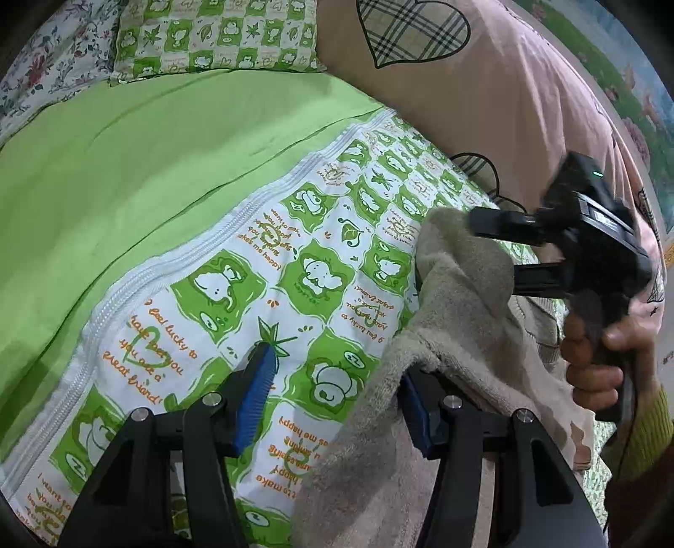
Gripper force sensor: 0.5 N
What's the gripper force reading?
The gripper force reading is 0.5 N.
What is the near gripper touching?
Its right finger is touching a fuzzy greyish-brown cloth item.
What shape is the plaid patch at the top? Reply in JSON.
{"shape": "heart"}
If I'm looking through this camera, how far away is the spot at pixel <467, 144>?
34.7cm
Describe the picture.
A gripper's jaws and a second, hand-held black gripper are at a greyish-brown cloth item on a bed with green and white cartoon-print bedding and a pink cushion behind.
hey which is further back, the green cartoon-print bedsheet near <303, 270> or the spot at pixel <282, 372>
the green cartoon-print bedsheet near <303, 270>
